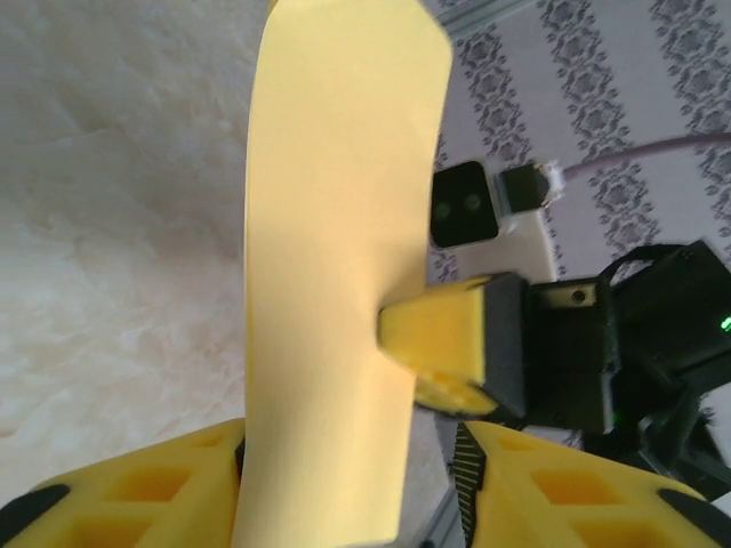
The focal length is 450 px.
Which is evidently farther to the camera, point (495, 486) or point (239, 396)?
point (239, 396)

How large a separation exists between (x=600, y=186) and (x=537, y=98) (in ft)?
0.57

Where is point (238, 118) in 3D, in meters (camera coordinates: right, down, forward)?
(-0.119, -0.158, 0.444)

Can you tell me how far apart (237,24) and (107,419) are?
425 millimetres

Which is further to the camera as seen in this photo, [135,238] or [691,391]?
[135,238]

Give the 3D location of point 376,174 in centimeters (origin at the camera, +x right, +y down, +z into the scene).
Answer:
(0.7, -3.8, 16.4)

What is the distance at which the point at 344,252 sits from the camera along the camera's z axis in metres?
0.15

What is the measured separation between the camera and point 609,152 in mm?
669

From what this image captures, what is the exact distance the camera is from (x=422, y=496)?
59.5 centimetres

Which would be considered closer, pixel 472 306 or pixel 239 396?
pixel 472 306

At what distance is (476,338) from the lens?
159 mm

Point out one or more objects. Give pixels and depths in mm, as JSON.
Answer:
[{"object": "paper", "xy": [337, 251], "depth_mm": 145}]

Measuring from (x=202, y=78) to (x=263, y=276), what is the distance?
0.36 meters

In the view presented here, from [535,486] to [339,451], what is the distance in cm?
7.5

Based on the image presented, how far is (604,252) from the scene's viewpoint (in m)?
0.67

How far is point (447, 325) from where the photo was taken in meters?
0.16

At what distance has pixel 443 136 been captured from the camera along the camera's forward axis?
0.78 metres

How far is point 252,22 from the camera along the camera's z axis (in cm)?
51.7
